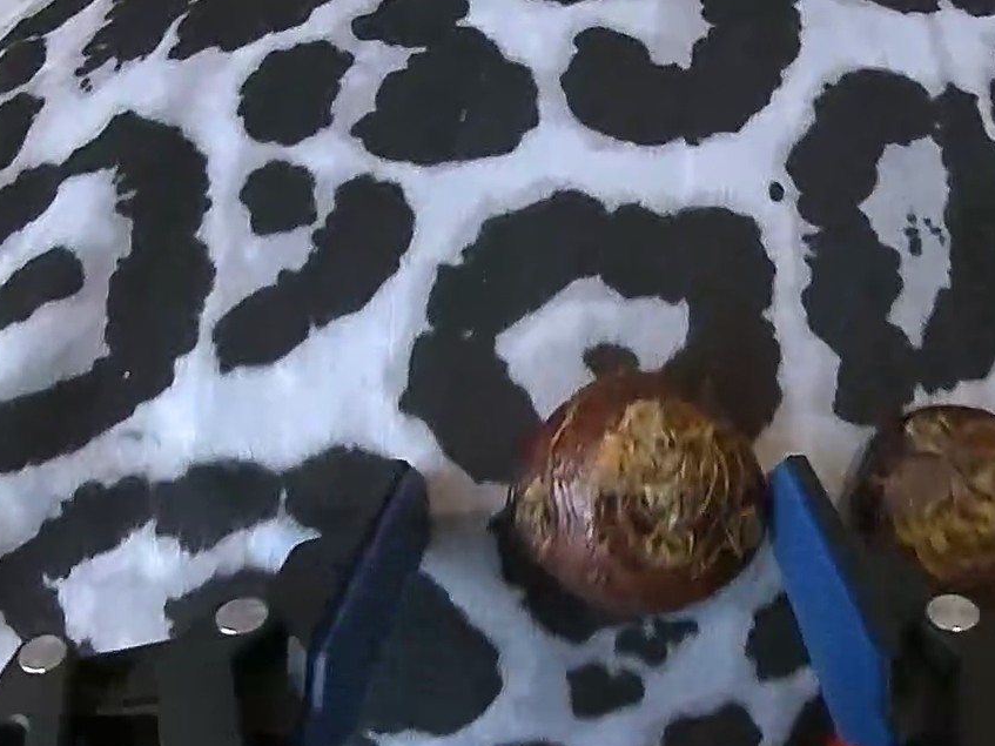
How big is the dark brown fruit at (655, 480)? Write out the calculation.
True size ≈ 3.7 cm
Endpoints: (574, 593), (709, 405)
Size in pixels = sqrt((709 - 574)^2 + (593 - 405)^2) = 231 px
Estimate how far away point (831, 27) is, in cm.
15.1
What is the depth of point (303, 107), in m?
0.13
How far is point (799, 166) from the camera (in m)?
0.14
